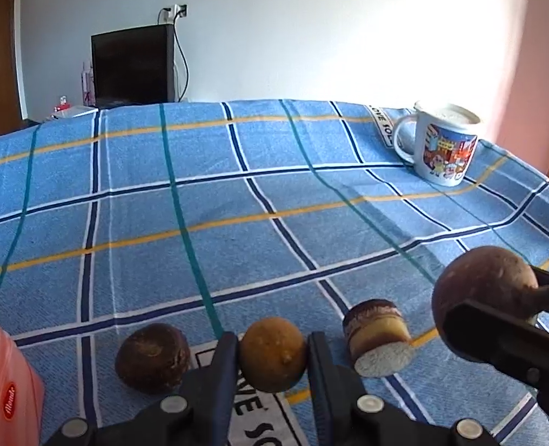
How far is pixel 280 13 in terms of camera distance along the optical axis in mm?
1146

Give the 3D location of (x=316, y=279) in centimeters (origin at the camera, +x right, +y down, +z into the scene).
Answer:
(2.9, 3.8, 22.1)

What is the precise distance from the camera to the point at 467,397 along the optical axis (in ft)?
0.472

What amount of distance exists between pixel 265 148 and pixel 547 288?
32.6cm

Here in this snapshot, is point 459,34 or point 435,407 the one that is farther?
point 459,34

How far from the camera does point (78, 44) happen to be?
1998 mm

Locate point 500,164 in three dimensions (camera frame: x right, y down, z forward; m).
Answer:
(0.325, -0.094, 0.393)

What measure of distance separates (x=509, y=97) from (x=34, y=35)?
3961mm

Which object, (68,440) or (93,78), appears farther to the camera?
(93,78)

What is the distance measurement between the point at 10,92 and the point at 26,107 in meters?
0.322

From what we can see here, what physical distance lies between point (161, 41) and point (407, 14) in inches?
41.65

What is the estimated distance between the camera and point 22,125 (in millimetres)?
3128

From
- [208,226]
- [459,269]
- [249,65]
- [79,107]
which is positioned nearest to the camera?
[459,269]

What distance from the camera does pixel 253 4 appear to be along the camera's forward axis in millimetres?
1188

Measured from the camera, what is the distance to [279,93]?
132.0 centimetres

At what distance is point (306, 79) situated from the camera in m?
1.223

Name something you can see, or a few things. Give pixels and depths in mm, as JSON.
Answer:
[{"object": "small yellow-brown fruit", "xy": [272, 360], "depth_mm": 102}, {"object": "checked tabletop", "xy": [173, 224], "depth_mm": 262}]

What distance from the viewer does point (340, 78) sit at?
1151 millimetres
